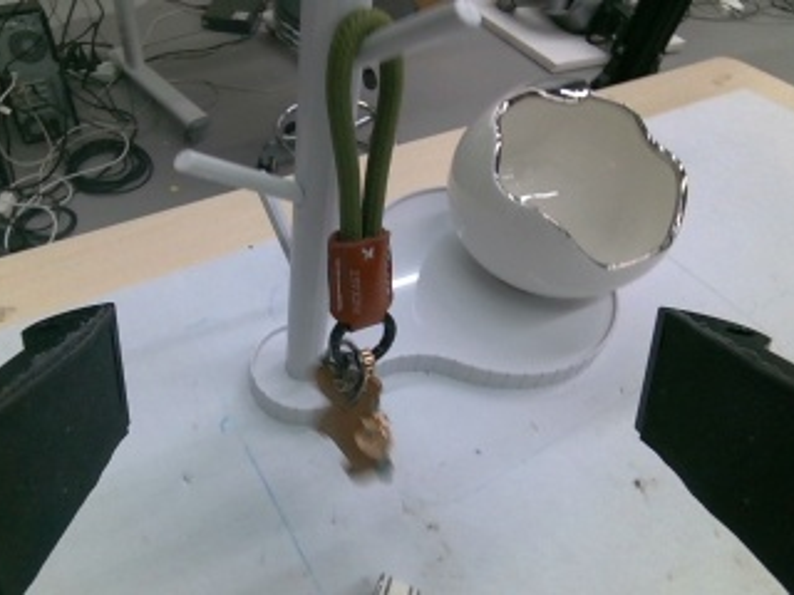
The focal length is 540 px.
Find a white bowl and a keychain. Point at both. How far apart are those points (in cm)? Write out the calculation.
White bowl: pixel (566, 184), depth ≈ 35.7 cm
Keychain: pixel (351, 360), depth ≈ 19.6 cm
Offset across the image ≈ 18.0 cm
Depth offset = 35.7 - 19.6 = 16.1 cm
Distance = √(offset across the image² + depth offset²) = √(18.0² + 16.1²) = 24.1 cm
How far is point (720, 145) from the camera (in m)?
0.507
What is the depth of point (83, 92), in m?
1.619
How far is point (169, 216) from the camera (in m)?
0.413
